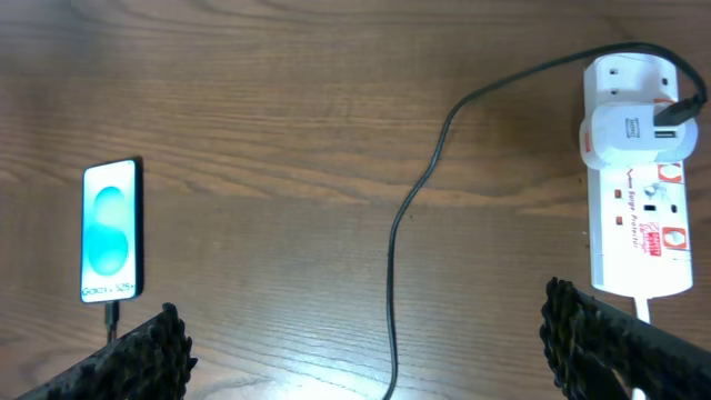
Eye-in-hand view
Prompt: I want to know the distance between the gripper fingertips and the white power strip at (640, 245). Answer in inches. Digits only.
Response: 11.6

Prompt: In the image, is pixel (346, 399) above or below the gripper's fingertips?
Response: below

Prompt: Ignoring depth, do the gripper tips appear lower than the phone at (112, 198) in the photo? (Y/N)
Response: Y

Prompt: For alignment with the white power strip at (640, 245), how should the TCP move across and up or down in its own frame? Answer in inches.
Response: right by 8.9, then down by 3.1

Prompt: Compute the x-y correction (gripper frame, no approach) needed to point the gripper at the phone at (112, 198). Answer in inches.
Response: left by 10.8, then down by 3.9

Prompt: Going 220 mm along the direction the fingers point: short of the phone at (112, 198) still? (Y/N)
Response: Y

